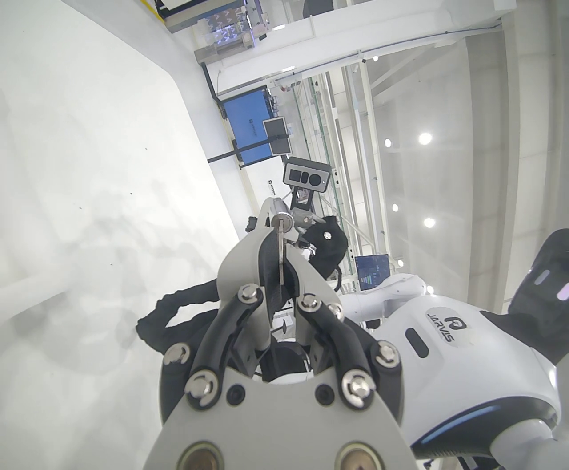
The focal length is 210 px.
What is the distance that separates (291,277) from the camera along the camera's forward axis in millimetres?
114

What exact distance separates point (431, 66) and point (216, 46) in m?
3.756

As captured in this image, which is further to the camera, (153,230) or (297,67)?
(297,67)

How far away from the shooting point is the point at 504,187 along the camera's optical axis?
332.2 cm

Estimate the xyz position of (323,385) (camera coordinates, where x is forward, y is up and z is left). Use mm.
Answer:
(61, -41, -13)

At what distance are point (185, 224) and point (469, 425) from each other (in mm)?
611

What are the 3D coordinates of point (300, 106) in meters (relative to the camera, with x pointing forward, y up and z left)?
(4.778, 3.127, -0.473)

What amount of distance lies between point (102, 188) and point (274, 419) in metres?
0.334

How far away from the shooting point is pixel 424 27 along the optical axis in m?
2.972

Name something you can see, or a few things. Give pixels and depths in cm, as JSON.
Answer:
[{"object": "key", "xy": [281, 266], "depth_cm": 12.7}, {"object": "lock", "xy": [284, 222], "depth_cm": 14.4}]

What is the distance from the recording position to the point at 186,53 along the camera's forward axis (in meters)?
3.022

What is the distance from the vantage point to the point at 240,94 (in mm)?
3823

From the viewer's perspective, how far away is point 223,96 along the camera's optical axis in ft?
12.393

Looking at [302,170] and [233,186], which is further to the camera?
[233,186]

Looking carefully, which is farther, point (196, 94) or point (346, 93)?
point (346, 93)

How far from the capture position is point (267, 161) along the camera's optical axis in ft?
14.040

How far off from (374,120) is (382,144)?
66.6 centimetres

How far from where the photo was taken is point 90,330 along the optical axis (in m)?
0.202
